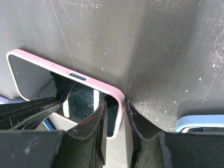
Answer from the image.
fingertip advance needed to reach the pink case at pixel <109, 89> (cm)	0.6
